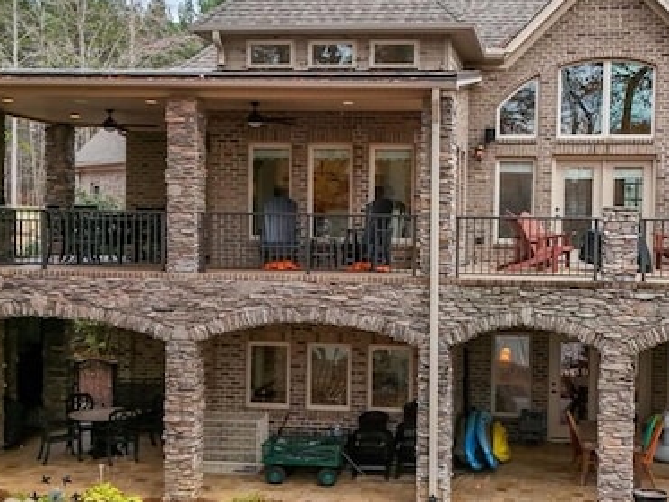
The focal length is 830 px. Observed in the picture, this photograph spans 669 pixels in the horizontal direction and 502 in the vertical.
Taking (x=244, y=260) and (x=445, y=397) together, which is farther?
(x=244, y=260)

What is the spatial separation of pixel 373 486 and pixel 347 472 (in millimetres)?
914

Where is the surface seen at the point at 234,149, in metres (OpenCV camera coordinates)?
(-1.81, -1.84, 15.39)

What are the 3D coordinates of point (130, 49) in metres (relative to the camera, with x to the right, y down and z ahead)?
(-7.10, -7.04, 29.92)

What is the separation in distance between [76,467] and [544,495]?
794cm

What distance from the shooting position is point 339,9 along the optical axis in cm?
1511

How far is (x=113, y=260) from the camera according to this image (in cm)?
1503

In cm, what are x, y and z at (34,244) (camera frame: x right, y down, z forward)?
(-545, -11, 1571)

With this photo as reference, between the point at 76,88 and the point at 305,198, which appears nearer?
the point at 76,88

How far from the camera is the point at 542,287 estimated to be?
38.5 feet

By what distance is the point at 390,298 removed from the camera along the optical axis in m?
12.3

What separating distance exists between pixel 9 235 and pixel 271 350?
4.92 meters

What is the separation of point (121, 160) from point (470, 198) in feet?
44.2

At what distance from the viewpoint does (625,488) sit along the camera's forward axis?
11.4 metres

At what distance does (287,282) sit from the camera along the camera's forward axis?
12633 millimetres

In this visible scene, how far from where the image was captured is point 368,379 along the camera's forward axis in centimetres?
1505

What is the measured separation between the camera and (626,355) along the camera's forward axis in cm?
1152

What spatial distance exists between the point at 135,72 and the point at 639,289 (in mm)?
7993

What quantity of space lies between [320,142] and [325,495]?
20.4 ft

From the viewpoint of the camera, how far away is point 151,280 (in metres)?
12.9
